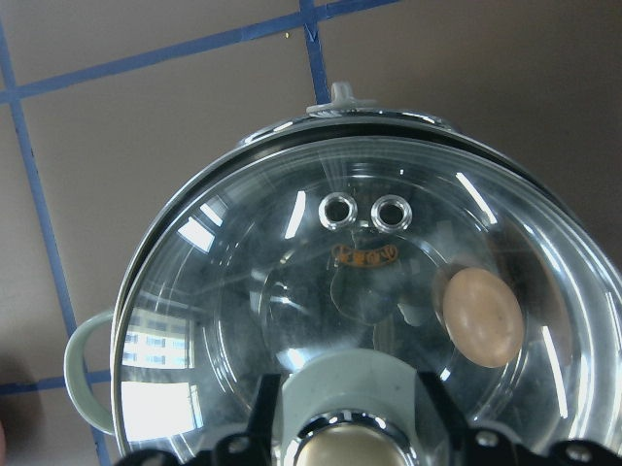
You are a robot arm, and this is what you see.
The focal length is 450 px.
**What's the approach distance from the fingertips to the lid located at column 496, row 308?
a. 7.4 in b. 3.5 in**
b.

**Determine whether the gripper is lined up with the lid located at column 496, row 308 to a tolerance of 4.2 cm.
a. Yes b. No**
b.

